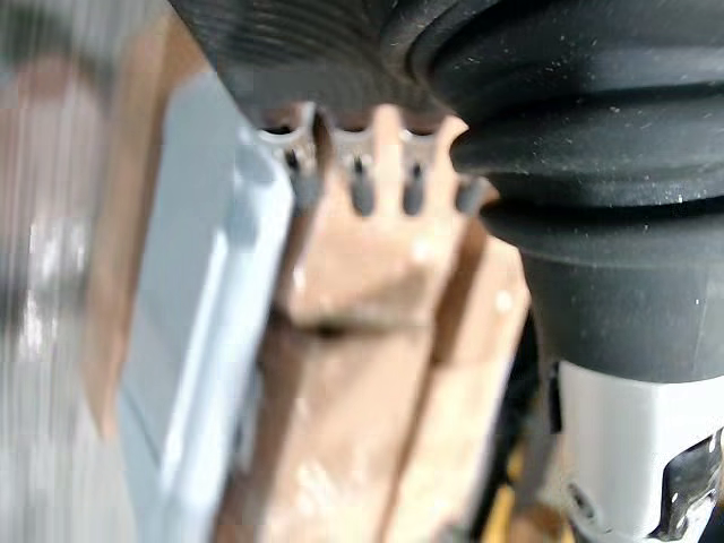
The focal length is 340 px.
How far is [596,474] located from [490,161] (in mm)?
73

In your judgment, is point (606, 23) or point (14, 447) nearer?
point (606, 23)

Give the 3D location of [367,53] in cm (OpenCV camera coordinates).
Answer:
(-0.1, -4.4, 6.7)

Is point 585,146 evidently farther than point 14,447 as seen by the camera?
No

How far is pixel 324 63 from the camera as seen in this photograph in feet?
0.23

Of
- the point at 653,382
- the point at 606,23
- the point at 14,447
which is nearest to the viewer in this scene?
the point at 606,23

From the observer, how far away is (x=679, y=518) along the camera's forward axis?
0.241 feet

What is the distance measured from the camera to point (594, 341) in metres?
0.07

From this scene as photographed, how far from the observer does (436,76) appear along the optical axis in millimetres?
62

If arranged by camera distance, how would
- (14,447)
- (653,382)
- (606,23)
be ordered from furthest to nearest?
(14,447) > (653,382) > (606,23)

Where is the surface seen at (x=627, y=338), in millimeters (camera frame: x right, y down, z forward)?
(46, 10, 62)

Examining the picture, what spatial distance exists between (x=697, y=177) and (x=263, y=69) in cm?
8.0

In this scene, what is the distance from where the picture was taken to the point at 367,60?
0.226 ft

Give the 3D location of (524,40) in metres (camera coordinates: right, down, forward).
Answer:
(0.021, -0.034, 0.048)

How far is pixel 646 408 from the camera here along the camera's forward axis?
0.214ft

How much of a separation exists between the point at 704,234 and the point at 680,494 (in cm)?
5.9

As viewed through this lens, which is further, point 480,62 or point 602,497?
point 602,497

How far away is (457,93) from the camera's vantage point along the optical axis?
0.205 ft

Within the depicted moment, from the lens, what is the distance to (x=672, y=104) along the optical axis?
45mm

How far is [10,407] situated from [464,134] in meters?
0.72

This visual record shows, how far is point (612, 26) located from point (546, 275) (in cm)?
4.0

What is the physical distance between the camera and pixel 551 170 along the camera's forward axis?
0.05m

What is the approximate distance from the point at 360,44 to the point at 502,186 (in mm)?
38
